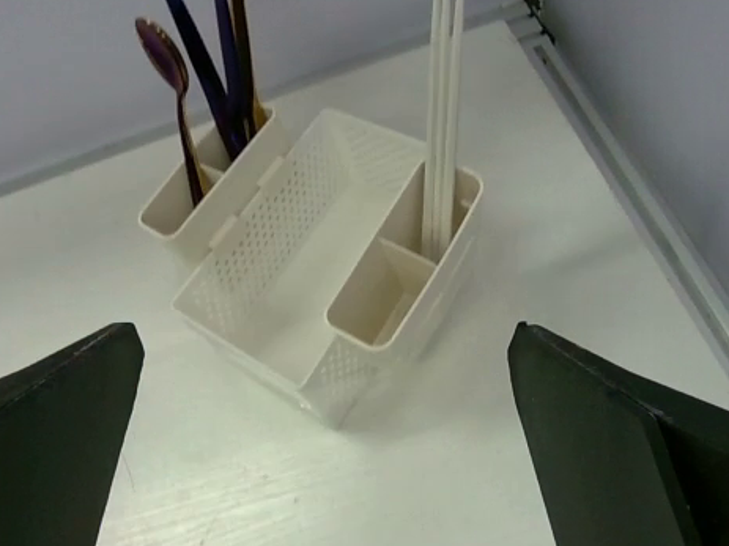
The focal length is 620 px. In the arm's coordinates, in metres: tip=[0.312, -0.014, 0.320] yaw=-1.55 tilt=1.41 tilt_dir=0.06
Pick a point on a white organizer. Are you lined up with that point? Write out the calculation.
White organizer: at (314, 288)
Going straight down, the gripper lands at: (435, 524)
Offset right in the image ≈ -0.084 m
Offset up in the image ≈ 0.186 m
Image right, in the arm's axes = (cos(yaw), sin(yaw)) = (cos(-1.55), sin(-1.55)) = (0.021, -1.000)
Image up, in the arm's axes = (-sin(yaw), cos(yaw)) = (1.000, 0.021)
Move = offset right * image right + offset up * image up = -0.084 * (0.021, -1.000) + 0.186 * (1.000, 0.021) = (0.184, 0.088) m
Target = tip + move = (0.312, -0.014) + (0.184, 0.088) = (0.496, 0.074) m
Distance to move = sqrt(0.184^2 + 0.088^2) = 0.204 m
Lined up (within 0.02 m)? 0.204 >= 0.02, so no
